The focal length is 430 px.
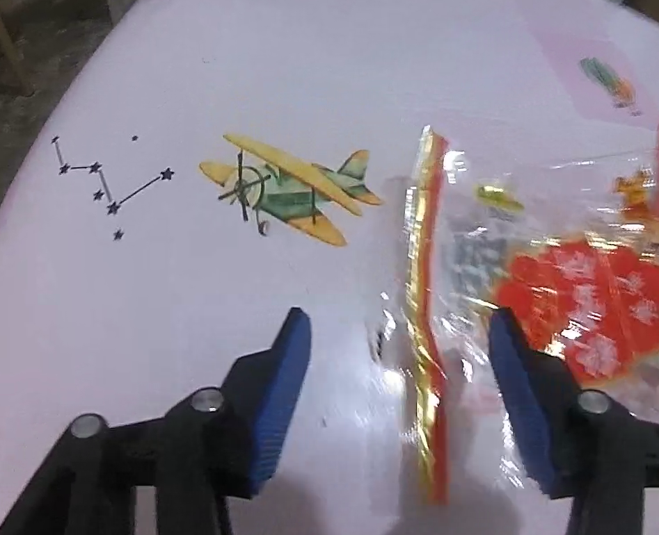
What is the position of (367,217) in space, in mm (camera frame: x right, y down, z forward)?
(13, -18, 149)

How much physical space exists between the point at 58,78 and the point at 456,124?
0.972 m

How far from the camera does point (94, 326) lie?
0.124 meters

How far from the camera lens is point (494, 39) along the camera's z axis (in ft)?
0.686

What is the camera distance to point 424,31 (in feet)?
0.671

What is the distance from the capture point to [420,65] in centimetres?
19.0

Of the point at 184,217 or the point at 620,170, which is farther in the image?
the point at 620,170

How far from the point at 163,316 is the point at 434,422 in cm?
8.9

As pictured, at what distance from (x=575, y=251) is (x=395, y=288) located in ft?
0.249

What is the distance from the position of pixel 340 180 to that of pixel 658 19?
140.3 centimetres

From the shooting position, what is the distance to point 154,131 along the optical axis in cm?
15.8

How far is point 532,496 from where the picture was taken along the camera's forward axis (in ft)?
0.360

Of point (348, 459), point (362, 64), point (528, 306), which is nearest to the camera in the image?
point (348, 459)

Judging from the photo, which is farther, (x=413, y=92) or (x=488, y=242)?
(x=413, y=92)

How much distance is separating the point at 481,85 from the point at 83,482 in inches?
8.55

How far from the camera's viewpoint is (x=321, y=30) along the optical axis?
7.73 inches

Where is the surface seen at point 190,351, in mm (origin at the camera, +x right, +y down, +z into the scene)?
(-43, 26, 124)

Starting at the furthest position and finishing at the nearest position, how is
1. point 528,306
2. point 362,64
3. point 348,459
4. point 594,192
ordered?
1. point 362,64
2. point 594,192
3. point 528,306
4. point 348,459

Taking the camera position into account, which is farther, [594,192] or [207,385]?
[594,192]

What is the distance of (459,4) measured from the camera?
0.224 m

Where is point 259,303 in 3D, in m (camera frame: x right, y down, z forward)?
(-0.022, 0.012, 0.133)

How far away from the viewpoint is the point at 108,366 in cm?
11.9

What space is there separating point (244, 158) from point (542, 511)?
0.530ft
